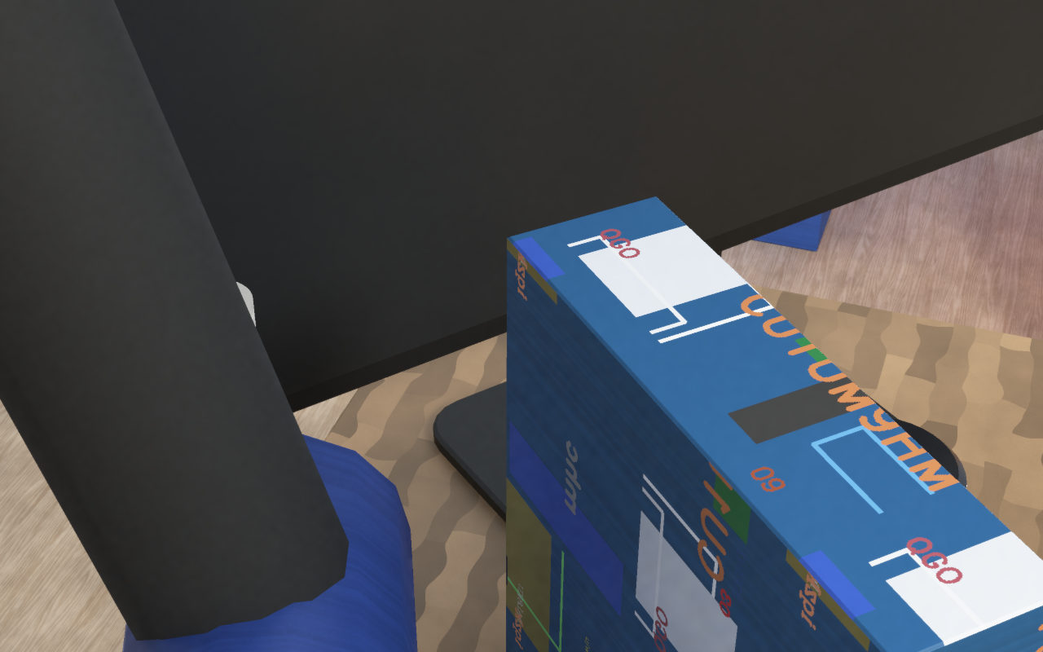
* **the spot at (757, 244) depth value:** 235.7 centimeters
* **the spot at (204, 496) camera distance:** 48.3 centimeters
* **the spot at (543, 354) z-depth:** 54.7 centimeters
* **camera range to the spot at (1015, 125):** 96.7 centimeters
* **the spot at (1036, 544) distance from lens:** 88.9 centimeters
